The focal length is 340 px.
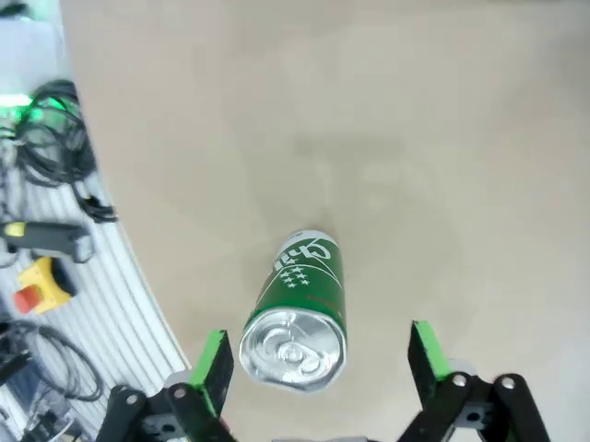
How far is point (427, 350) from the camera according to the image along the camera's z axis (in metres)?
0.106

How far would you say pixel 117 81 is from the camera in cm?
25.1

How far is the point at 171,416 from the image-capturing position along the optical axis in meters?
0.087

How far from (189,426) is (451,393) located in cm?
7.4

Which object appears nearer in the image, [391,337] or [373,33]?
[373,33]

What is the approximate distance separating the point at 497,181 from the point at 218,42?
24.4 centimetres

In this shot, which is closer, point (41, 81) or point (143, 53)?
point (143, 53)

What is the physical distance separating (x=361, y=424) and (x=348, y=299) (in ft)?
0.532

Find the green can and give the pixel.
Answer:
[304, 275]

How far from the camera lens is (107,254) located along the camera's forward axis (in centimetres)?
44.3

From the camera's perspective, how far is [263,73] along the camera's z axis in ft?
0.765

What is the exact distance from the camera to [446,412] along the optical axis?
0.243 feet

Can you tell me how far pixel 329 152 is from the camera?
24.4 cm

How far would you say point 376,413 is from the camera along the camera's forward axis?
314mm

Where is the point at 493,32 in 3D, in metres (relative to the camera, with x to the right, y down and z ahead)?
(0.157, -0.152, 0.191)

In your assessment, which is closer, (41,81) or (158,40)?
(158,40)

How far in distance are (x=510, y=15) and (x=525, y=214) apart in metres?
0.164

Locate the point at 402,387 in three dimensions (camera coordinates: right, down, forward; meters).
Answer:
(0.113, 0.156, 0.299)
